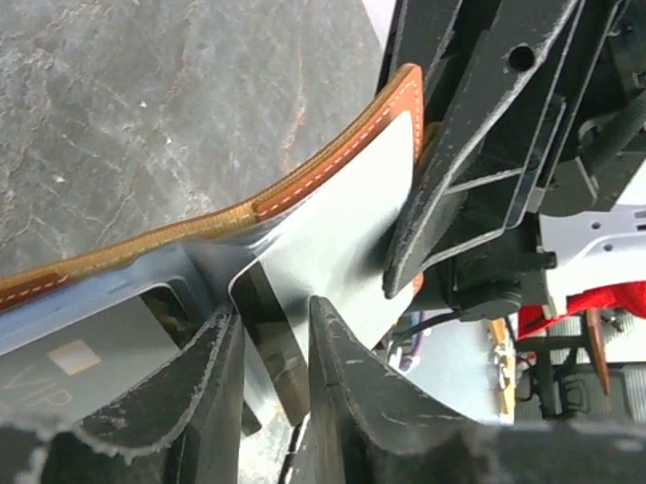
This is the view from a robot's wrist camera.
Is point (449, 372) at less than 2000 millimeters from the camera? yes
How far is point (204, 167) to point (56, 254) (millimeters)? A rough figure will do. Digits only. 119
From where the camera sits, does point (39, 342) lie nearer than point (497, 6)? yes
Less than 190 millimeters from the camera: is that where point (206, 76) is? no
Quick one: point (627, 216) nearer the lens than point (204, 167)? no
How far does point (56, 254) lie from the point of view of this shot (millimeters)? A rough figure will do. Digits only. 233
